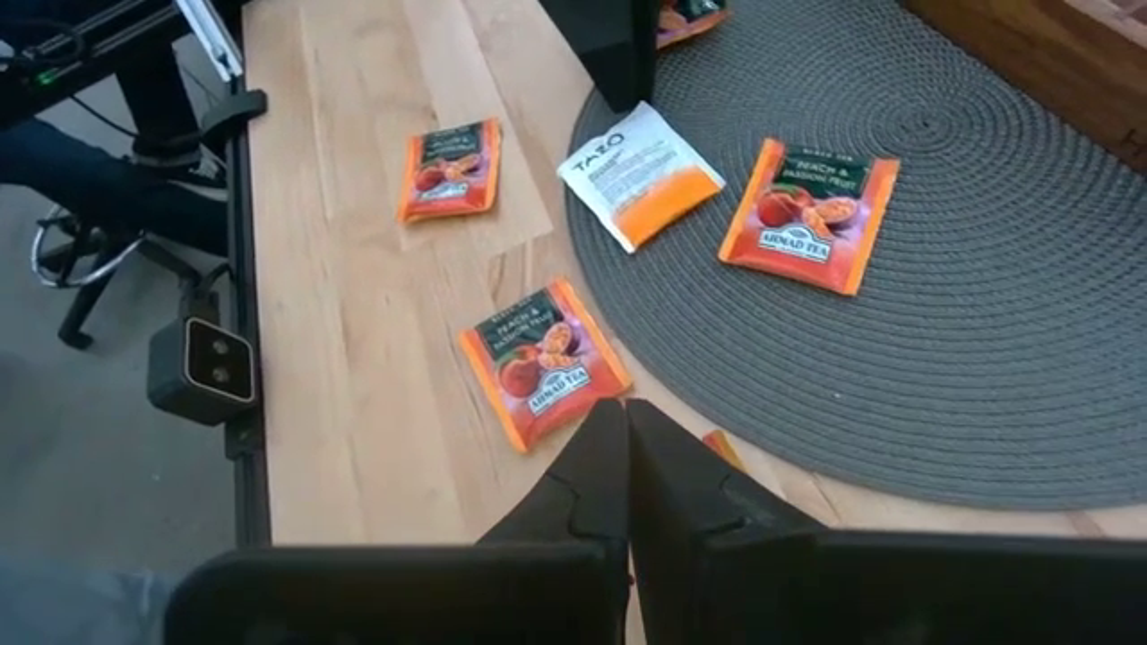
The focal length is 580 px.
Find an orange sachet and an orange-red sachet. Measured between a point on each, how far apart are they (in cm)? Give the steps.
Orange sachet: pixel (814, 203), depth ≈ 28.4 cm
Orange-red sachet: pixel (547, 366), depth ≈ 28.9 cm
Difference in the image plane ≈ 15.4 cm
Depth difference = 28.9 - 28.4 = 0.5 cm
Total distance = √(difference in the image plane² + depth difference²) = √(15.4² + 0.5²) = 15.4 cm
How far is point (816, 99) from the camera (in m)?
0.318
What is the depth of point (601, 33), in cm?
29.6
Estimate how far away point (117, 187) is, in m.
1.270
